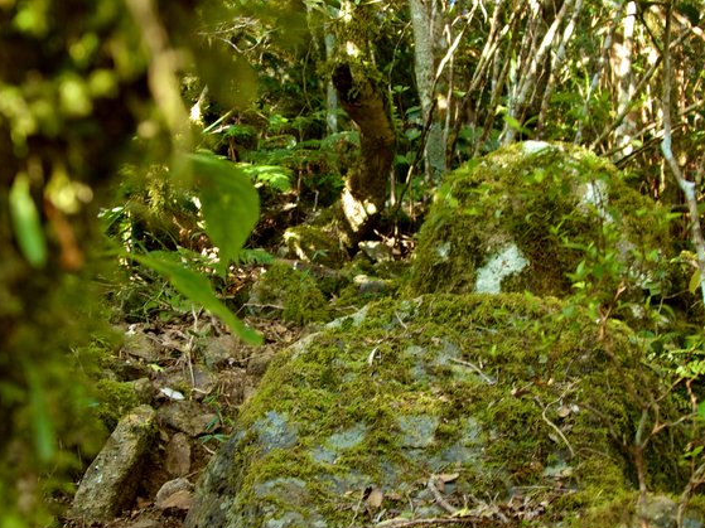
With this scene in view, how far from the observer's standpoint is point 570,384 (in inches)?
151

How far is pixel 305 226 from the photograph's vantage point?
25.8ft

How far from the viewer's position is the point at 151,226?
282 inches

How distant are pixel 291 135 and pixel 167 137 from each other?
8443 millimetres

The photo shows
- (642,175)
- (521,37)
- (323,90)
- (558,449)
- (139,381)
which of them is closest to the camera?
(558,449)

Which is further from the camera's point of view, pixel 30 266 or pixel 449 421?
pixel 449 421

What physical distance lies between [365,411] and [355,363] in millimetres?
421

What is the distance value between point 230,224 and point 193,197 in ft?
17.6

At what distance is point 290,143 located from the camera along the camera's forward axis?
28.9 feet

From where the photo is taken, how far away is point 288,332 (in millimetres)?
6249

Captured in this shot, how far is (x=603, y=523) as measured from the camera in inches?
110

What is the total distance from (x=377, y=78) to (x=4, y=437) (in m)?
6.68

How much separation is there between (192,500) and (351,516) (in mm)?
1254

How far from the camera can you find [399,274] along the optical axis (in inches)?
283

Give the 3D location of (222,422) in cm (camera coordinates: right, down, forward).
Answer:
(-77, 95, 520)

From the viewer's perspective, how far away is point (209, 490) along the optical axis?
385 centimetres

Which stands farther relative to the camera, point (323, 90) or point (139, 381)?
point (323, 90)

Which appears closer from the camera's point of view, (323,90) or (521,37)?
(521,37)

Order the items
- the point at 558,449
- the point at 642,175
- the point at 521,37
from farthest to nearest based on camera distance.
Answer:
the point at 521,37, the point at 642,175, the point at 558,449

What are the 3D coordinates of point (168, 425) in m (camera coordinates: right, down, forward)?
(-1.06, 0.93, 5.06)

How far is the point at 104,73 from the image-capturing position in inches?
31.9

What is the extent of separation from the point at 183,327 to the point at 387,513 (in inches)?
135

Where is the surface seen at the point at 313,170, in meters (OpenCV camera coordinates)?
(-0.39, -0.93, 8.84)
